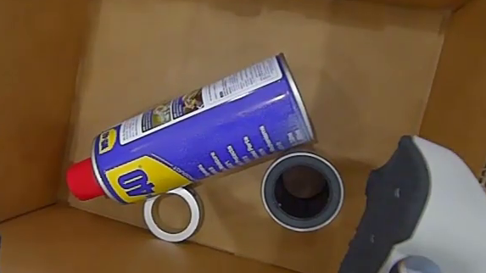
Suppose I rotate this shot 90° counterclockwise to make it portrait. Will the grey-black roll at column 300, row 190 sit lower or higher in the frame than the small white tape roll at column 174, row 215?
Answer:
higher
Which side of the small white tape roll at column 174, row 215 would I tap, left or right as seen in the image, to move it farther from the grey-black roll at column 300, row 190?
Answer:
right
